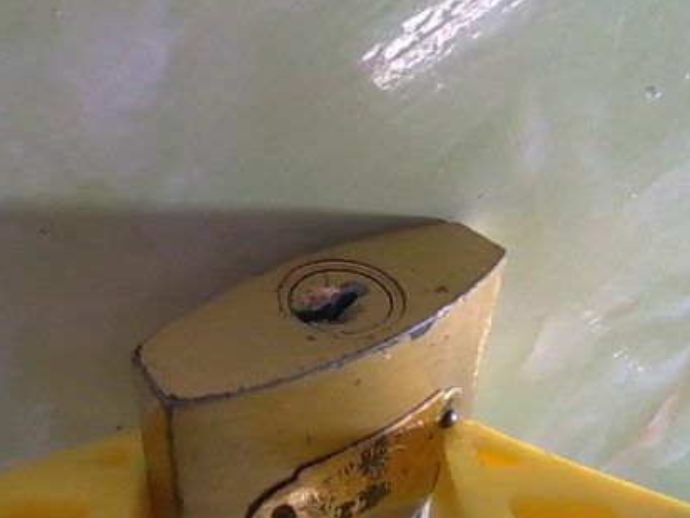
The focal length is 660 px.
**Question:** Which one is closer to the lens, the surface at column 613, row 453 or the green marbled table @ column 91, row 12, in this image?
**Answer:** green marbled table @ column 91, row 12

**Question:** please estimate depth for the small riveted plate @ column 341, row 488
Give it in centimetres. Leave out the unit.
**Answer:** 8.0

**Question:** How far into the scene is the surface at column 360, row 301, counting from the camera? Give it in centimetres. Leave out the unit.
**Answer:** 7.8

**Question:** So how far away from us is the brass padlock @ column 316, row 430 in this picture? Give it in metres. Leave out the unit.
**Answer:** 0.073

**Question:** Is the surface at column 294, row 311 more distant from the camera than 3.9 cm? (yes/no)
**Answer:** yes

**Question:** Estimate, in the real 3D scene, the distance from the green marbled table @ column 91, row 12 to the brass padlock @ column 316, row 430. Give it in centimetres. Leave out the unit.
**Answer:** 5.0

